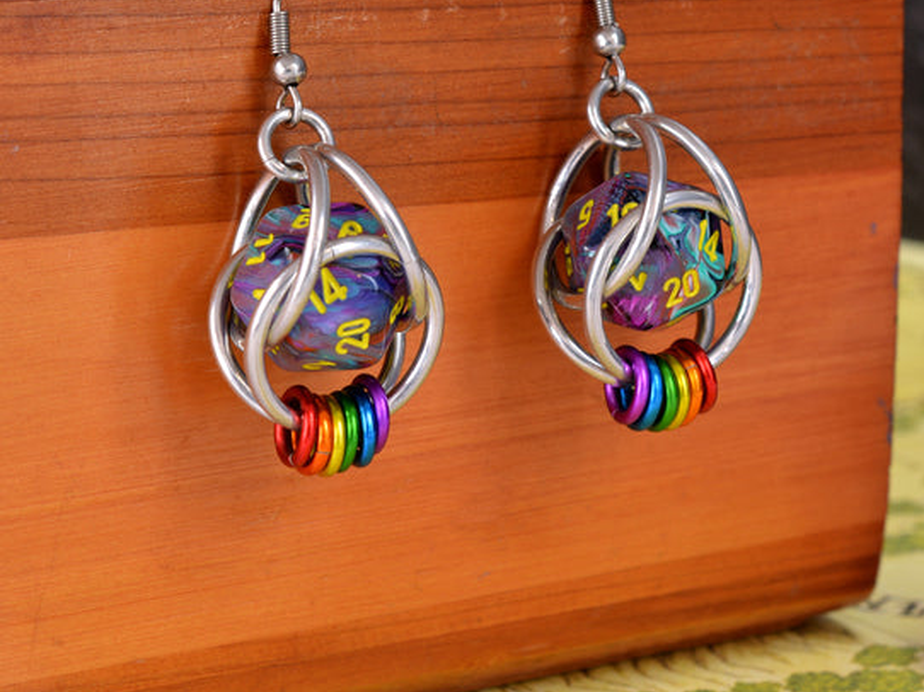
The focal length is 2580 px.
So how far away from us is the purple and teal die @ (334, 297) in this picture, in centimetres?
22.5 centimetres.
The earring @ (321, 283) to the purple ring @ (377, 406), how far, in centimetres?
1.2 centimetres.
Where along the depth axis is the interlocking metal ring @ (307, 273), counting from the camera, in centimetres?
21.9 centimetres.
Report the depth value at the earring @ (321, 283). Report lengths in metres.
0.225 metres.
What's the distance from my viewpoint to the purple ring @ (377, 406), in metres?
0.228 metres.
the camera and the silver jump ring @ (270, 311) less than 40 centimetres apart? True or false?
True.
